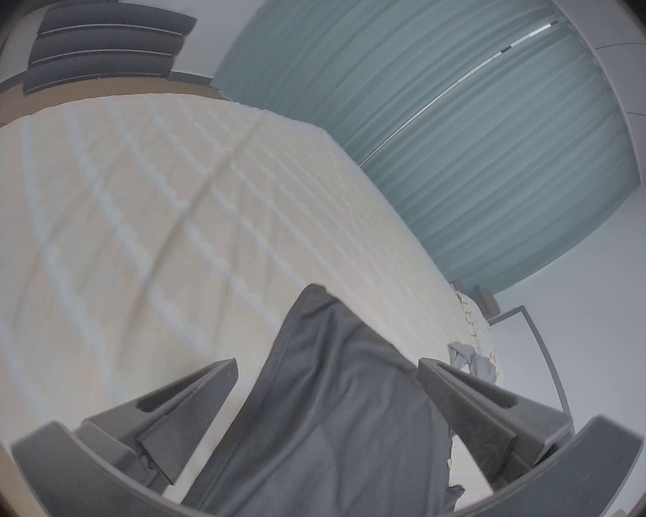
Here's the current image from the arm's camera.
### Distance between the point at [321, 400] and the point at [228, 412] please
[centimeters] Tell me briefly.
About 9.8 cm.

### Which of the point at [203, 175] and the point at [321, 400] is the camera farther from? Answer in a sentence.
That would be the point at [203, 175].

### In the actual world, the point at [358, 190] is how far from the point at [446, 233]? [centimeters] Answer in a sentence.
I get 105.3 cm.

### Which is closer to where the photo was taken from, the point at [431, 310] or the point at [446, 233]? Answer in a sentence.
The point at [431, 310] is the nearer one.

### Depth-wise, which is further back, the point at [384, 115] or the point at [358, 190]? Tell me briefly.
Farther: the point at [384, 115]

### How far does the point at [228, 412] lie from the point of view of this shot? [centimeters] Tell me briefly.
About 13.1 cm from the camera.

